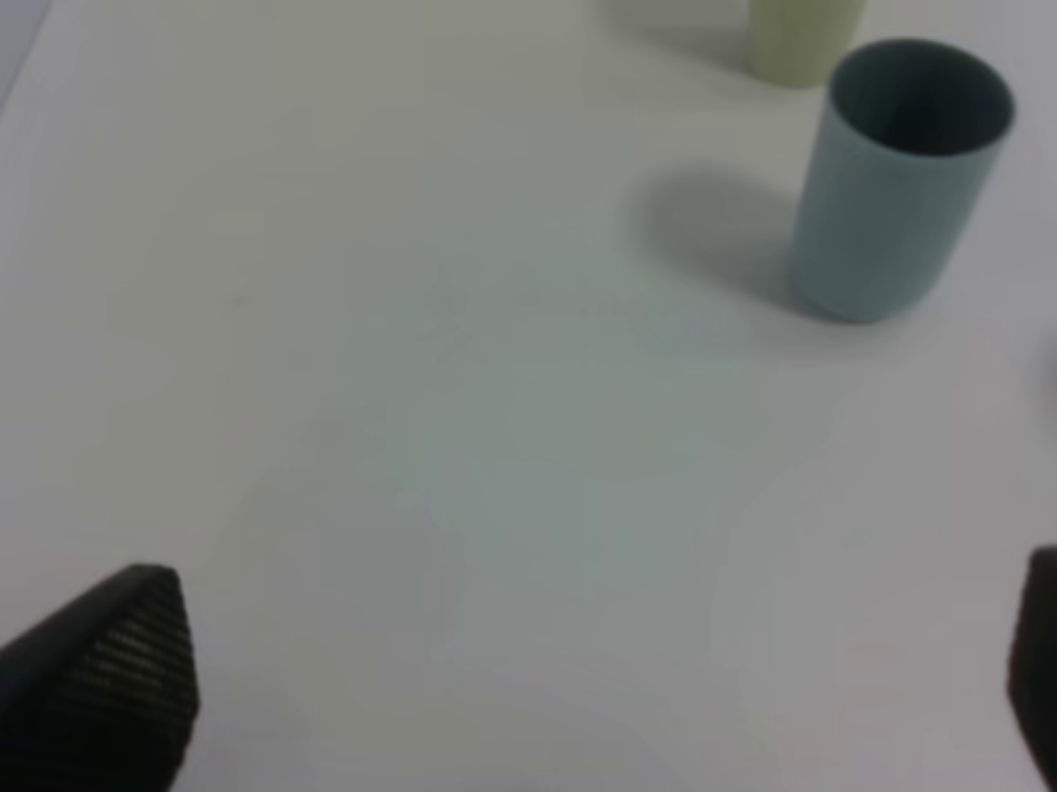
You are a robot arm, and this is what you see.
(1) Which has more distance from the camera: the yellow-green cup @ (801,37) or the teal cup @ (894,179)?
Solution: the yellow-green cup
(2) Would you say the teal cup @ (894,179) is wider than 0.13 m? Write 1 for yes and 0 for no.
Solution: 0
